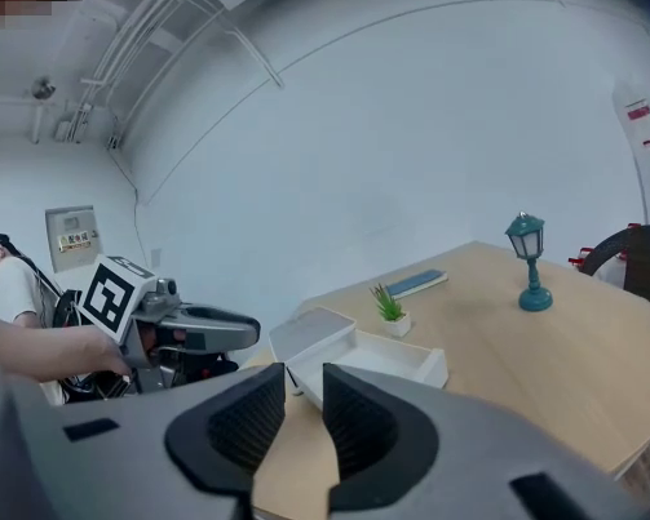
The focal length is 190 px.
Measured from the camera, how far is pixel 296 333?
1.612 ft

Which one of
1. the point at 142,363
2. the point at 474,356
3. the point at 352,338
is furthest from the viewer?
the point at 352,338

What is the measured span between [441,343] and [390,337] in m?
0.13

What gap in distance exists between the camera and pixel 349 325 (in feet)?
1.39

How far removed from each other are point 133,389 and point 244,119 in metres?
1.47

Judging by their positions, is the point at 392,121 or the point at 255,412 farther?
the point at 392,121

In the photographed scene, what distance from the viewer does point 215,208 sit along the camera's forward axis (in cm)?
123.8

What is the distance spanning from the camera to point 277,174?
3.566 ft

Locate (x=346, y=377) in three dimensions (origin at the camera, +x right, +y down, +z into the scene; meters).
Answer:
(0.012, 0.056, 0.085)

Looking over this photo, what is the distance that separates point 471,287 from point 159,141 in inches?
95.33

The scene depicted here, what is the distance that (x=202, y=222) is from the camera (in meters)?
1.29

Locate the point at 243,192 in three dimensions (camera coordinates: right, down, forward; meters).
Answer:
(-0.516, -0.440, 1.162)

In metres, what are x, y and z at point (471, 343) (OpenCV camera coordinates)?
(0.284, 0.156, 0.317)

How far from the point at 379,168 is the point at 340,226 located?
362 millimetres

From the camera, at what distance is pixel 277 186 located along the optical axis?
109.8cm

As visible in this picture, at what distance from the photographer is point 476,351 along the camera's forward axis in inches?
11.54

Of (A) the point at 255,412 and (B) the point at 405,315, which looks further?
(B) the point at 405,315

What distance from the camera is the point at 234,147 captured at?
1.12 metres

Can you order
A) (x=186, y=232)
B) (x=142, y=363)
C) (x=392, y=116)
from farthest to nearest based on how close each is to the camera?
1. (x=186, y=232)
2. (x=392, y=116)
3. (x=142, y=363)

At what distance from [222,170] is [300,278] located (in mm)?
912

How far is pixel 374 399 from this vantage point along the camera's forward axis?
0.07 meters

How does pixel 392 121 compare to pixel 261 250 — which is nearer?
pixel 392 121

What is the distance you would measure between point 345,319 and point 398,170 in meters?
0.82
